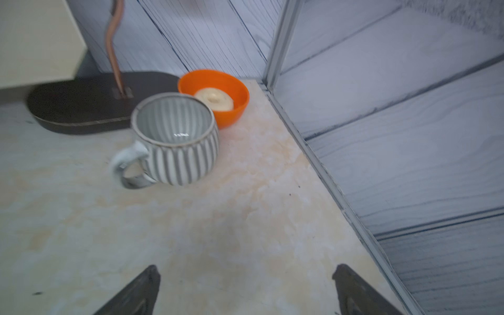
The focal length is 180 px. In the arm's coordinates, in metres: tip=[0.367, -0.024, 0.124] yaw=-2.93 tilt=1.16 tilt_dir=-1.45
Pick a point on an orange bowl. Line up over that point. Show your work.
Orange bowl: pixel (200, 79)
Spot straight below the gripper: (227, 293)
Error right in the image ≈ -0.079 m
Error up in the image ≈ 0.297 m
Image right, in the arm's axes = (cos(yaw), sin(yaw)) = (cos(-2.93), sin(-2.93)) = (-0.978, -0.210)
Image up, in the arm's axes = (-sin(yaw), cos(yaw)) = (0.210, -0.978)
Move = error right × image right + error up × image up = -0.079 × (-0.978, -0.210) + 0.297 × (0.210, -0.978) = (0.140, -0.274) m
Target = tip + move = (0.367, -0.024) + (0.140, -0.274) = (0.507, -0.298) m
Distance to move = √(0.140² + (-0.274)²) = 0.308 m
Lined up already (within 0.02 m)? 0.308 ≥ 0.02, so no
